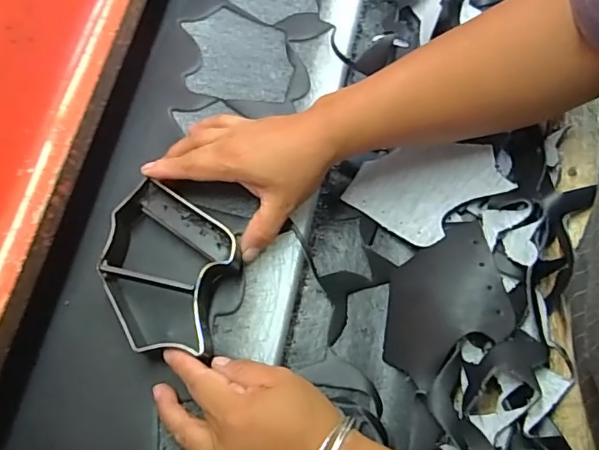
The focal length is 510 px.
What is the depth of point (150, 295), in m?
0.395
